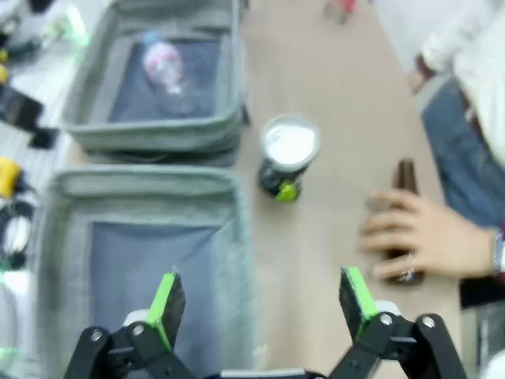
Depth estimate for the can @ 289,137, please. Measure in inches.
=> 10.4 inches
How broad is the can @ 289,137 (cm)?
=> 4.7 centimeters
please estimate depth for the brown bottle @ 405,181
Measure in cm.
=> 37.0 centimeters
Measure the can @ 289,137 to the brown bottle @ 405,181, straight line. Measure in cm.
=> 21.4 centimeters
